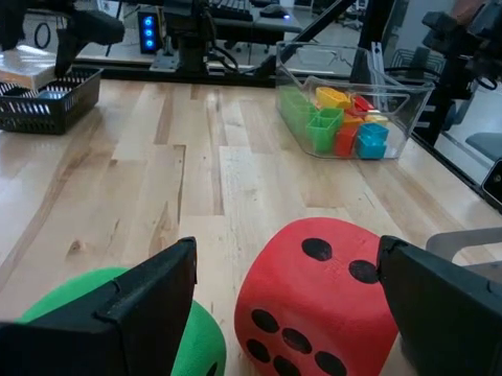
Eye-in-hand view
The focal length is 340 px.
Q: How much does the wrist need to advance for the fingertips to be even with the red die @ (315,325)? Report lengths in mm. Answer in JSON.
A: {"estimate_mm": 29}
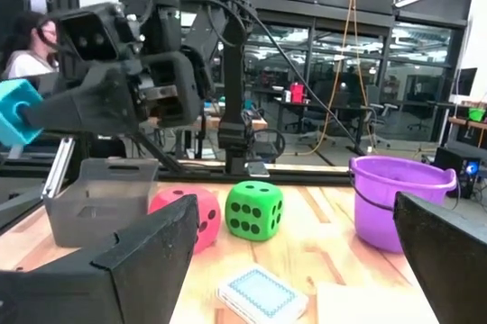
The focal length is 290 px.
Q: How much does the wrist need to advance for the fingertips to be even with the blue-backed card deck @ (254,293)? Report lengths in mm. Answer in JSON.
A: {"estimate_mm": 170}
